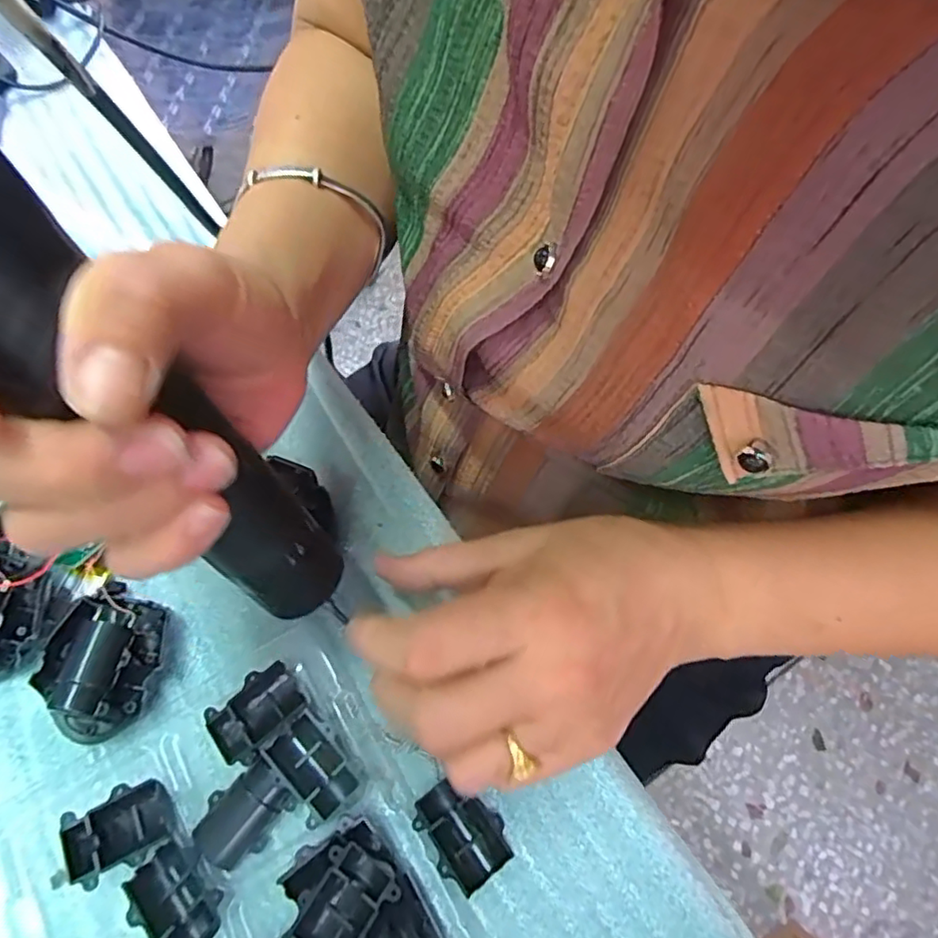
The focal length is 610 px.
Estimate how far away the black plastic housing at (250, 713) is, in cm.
25.7
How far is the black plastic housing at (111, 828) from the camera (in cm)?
24.2
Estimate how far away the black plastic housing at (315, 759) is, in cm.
24.8
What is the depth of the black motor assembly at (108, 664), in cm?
26.9
